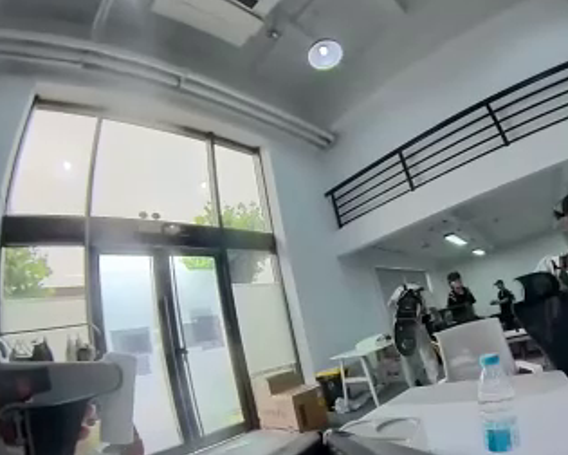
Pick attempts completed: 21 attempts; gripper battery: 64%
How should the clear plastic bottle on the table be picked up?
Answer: Grip it gently around the middle and keep it upright, so the thin plastic isn't crushed and nothing spills.
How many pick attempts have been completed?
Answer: 21 attempts
How far is the bottle seen at column 496, row 410 away from the point at column 284, row 334? (Unit: feet) Just the number.
Answer: 12.3
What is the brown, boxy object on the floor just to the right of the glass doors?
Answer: It is a cardboard box.
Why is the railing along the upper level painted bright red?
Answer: The railing on the upper level is not red; it is black.
